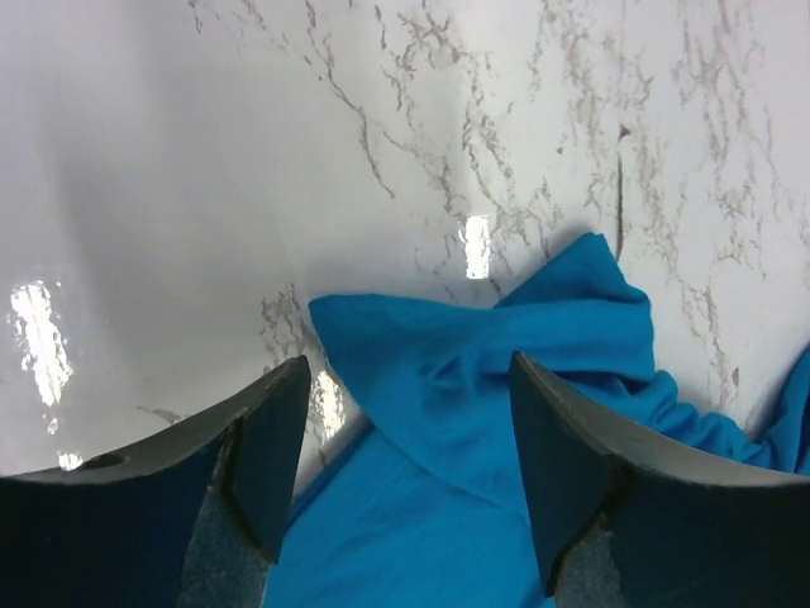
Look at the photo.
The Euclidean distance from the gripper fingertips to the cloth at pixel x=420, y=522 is 3.4in.
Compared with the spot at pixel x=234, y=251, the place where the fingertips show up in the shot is lower.
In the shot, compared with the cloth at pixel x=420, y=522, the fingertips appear higher.
